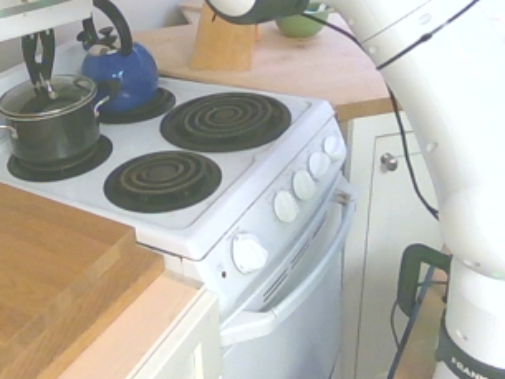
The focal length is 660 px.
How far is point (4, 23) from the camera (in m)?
1.054
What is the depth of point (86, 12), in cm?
112.2
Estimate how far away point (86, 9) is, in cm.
111.8
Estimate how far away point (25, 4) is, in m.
1.062
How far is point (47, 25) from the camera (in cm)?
109.4
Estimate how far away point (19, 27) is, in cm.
106.9
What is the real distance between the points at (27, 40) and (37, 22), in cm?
3.6
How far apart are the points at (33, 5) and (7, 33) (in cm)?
6.2
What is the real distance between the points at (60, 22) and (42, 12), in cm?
3.8
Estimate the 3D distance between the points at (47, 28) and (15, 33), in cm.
5.8
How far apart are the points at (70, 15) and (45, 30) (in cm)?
4.8
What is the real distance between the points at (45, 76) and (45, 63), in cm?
2.5
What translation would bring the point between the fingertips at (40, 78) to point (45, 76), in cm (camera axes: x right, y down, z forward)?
1.0, -0.3, -1.0
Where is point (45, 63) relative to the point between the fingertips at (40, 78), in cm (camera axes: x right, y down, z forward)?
1.2, -2.5, -2.0
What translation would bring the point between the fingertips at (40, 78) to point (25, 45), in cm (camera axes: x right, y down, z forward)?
-1.5, -5.3, -5.3
